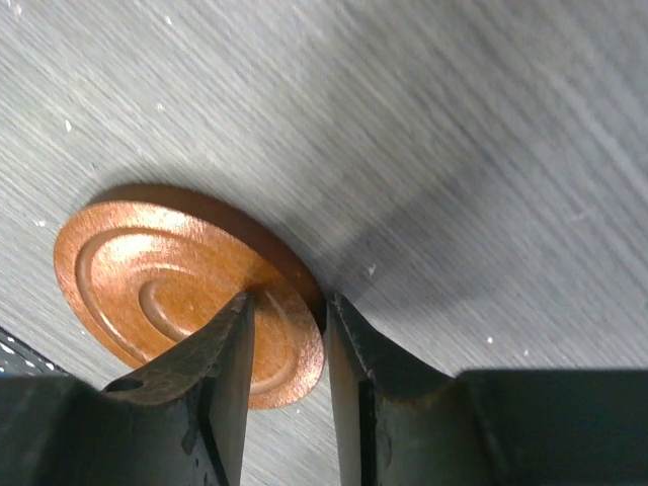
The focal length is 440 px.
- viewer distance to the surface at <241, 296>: 13.6cm
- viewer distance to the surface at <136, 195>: 13.4cm
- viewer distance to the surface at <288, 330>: 14.9cm
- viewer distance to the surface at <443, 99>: 9.8cm
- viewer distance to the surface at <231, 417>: 9.0cm
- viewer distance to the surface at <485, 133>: 10.0cm
